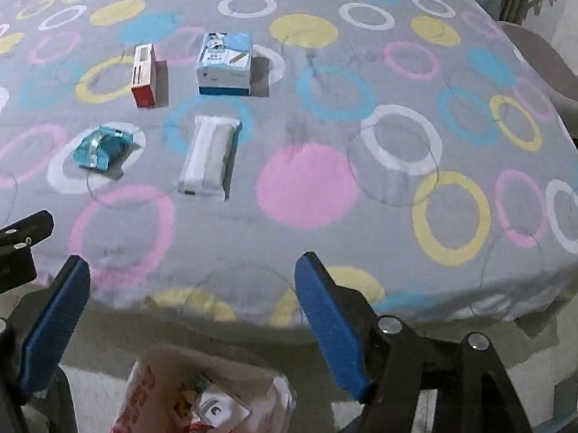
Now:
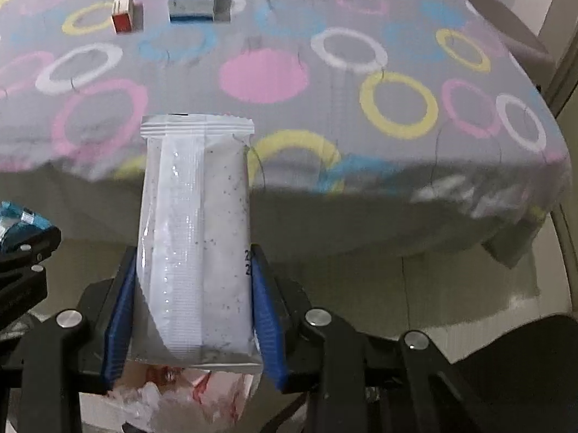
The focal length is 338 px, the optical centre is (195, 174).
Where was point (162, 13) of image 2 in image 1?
[189, 80]
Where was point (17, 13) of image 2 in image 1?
[27, 61]
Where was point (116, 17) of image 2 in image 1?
[137, 90]
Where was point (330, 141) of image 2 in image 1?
[375, 278]
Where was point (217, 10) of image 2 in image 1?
[254, 77]
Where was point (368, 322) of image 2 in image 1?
hidden
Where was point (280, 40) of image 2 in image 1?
[327, 127]
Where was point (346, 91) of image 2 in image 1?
[399, 205]
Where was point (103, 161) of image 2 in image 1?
[128, 290]
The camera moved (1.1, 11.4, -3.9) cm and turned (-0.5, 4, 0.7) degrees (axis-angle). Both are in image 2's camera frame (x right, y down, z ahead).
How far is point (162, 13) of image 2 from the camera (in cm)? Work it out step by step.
In image 1: (189, 80)
Lens distortion: too large to triangulate
Estimated depth ≈ 46.4 cm
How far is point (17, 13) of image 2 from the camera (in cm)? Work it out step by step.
In image 1: (27, 61)
Lens distortion: too large to triangulate
Estimated depth ≈ 54.7 cm
